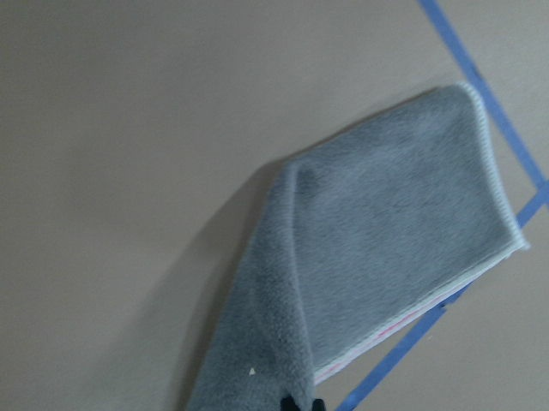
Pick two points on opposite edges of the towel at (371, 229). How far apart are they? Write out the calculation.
Physical size ≈ 21.4 cm
Edge pixels: (205, 355), (489, 141)
Size in the image = √((489 − 205)² + (355 − 141)²) = 356 px
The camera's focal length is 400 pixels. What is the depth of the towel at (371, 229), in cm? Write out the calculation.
Distance from the camera = focal length × physical size / size in the image = 400 × 21.4 / 356 = 24.0 cm
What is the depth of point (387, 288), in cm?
23.7
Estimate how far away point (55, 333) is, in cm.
19.7
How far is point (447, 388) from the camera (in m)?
0.26
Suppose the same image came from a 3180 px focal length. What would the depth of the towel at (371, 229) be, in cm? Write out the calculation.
Distance from the camera = focal length × physical size / size in the image = 3180 × 21.4 / 356 = 191.2 cm
